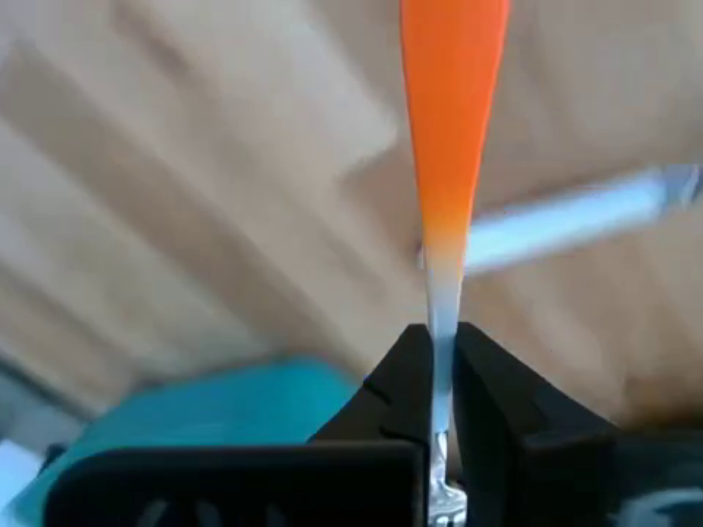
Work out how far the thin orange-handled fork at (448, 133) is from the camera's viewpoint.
7.4 cm.
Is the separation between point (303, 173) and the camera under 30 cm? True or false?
True.
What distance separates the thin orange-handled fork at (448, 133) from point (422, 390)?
4.0 cm.
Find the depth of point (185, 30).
15.7 cm.
